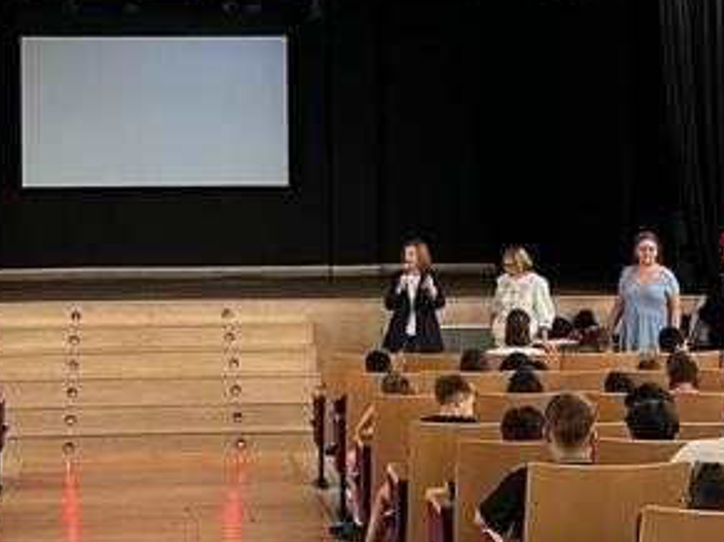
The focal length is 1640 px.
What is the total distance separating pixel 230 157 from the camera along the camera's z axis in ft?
62.6

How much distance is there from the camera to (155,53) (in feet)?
61.8

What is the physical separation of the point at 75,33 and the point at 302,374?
263 inches

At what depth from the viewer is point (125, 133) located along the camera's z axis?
62.0ft

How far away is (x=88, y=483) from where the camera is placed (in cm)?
1071

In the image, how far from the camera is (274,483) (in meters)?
10.7

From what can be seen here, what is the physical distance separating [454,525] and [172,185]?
13398 mm

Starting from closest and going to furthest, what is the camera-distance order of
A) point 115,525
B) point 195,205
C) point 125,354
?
point 115,525 → point 125,354 → point 195,205

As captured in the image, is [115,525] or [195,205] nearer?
[115,525]

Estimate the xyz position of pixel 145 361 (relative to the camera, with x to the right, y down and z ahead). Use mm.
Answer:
(-1801, 755, 13612)

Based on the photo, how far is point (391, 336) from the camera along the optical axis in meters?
11.8

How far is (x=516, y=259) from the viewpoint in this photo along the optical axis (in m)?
11.6

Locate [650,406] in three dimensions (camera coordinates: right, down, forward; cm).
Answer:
(101, 48, 597)

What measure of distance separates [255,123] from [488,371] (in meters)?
10.4

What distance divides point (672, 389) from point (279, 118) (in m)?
11.6

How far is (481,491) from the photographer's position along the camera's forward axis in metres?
5.98

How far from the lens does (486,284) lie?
18.7 meters

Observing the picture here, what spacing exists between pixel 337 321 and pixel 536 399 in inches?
272

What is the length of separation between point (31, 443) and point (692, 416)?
20.8ft

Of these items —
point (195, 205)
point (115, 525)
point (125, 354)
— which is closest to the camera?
point (115, 525)

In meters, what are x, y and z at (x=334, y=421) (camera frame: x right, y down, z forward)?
(-0.17, 0.90, 9.90)

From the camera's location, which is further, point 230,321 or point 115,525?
point 230,321
